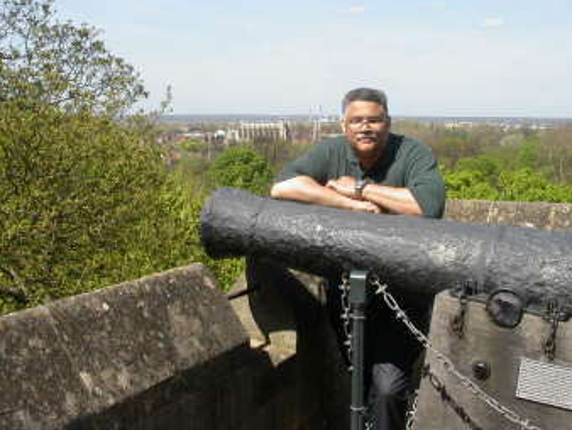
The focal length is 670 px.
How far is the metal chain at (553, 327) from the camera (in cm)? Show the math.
Opposite edges: (555, 301), (549, 360)
Actual size: about 20.5 cm
Size in pixels = sqrt((555 - 549)^2 + (360 - 301)^2) = 59 px
Depth = focal length * actual size / size in pixels = 670 * 20.5 / 59 = 232.8 cm
